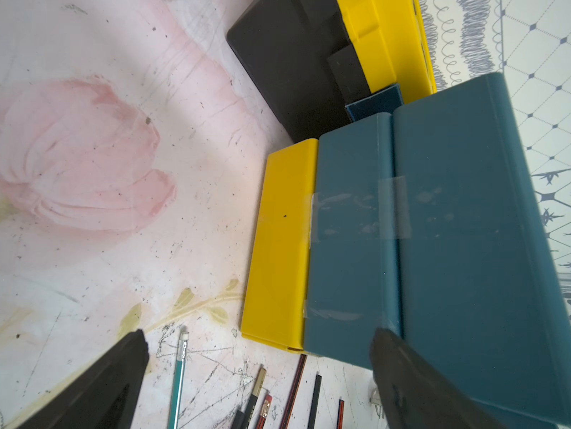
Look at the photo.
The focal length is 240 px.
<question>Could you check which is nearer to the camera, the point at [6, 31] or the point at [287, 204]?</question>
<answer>The point at [6, 31], by the look of it.</answer>
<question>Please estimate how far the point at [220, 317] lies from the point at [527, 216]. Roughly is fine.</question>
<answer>The distance is about 24 cm.</answer>
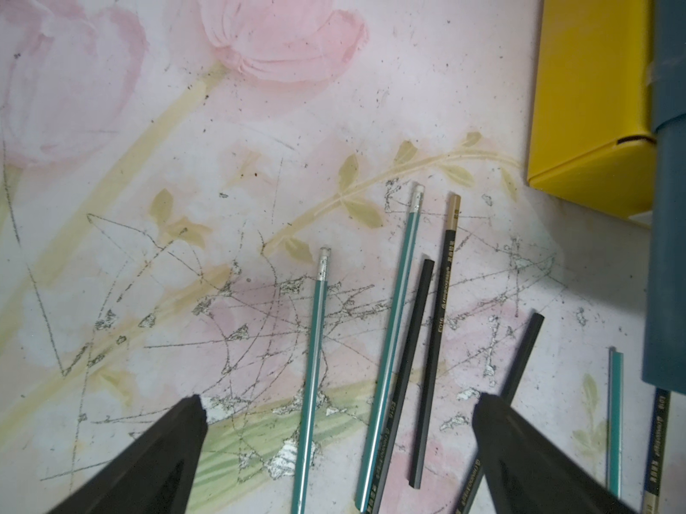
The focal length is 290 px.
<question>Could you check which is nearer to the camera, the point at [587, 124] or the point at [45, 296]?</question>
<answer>The point at [45, 296], by the look of it.</answer>
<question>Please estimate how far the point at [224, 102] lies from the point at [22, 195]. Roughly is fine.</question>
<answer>The distance is about 12 cm.</answer>
